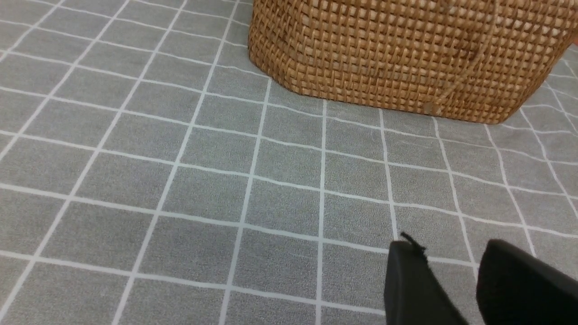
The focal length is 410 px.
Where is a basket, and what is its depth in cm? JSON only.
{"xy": [406, 54], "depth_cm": 30.8}
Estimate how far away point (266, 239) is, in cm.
23.2
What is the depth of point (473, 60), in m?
0.309
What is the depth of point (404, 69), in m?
0.317
